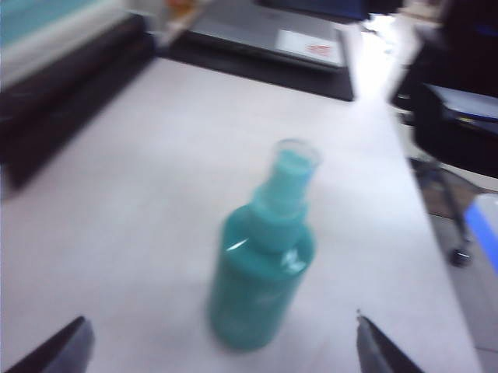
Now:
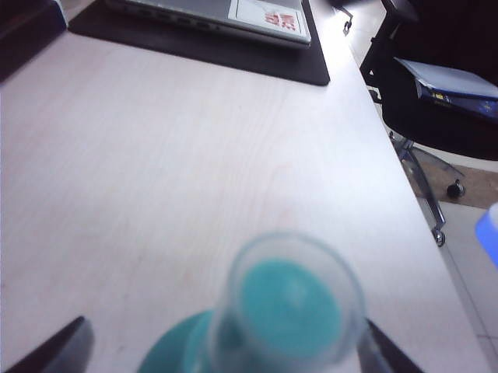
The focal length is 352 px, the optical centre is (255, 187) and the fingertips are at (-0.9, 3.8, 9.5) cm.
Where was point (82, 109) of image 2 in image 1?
[175, 108]
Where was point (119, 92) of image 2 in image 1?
[199, 99]
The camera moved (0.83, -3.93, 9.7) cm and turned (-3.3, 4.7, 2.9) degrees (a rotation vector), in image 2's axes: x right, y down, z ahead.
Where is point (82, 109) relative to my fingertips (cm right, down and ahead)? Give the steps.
Same point in image 1: (175, 108)
Lens distortion: small
Corrected for the turn = (175, 108) rotated by (3.3, -4.7, -2.9) degrees = (138, 89)
Disparity in x = 138 - 82 = 56 px
Pixels from centre = 138 - 255 = -117 px
Depth = (focal length × move right - pixels from centre × move ahead) / disparity = (352 × 0.83 - (-117) × 9.7) / 56 = (292.16 - (-1134.9)) / 56 = 1427.06 / 56 = 25.5 cm
Right of the camera = (x - centre x) × depth / focal length = (82 - 255) × 25.5 / 352 = -12.5 cm
Down from the camera = (y - centre y) × depth / focal length = (109 - 187) × 25.5 / 352 = -5.7 cm
Offset = (right, down, depth) - fingertips = (-12.5, -5.7, 25.5) - (-0.9, 3.8, 9.5) = (-11.6, -9.5, 16.0) cm
If I closed now, would that point be between the fingertips? no
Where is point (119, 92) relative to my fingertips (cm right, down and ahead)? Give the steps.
Same point in image 1: (199, 99)
Lens distortion: small
Corrected for the turn = (199, 99) rotated by (3.3, -4.7, -2.9) degrees = (163, 79)
Disparity in x = 163 - 119 = 44 px
Pixels from centre = 163 - 255 = -92 px
Depth = (focal length × move right - pixels from centre × move ahead) / disparity = (352 × 0.83 - (-92) × 9.7) / 44 = (292.16 - (-892.4)) / 44 = 1184.56 / 44 = 26.9 cm
Right of the camera = (x - centre x) × depth / focal length = (119 - 255) × 26.9 / 352 = -10.4 cm
Down from the camera = (y - centre y) × depth / focal length = (92 - 187) × 26.9 / 352 = -7.3 cm
Offset = (right, down, depth) - fingertips = (-10.4, -7.3, 26.9) - (-0.9, 3.8, 9.5) = (-9.5, -11.1, 17.4) cm
If I closed now, would that point be between the fingertips? no
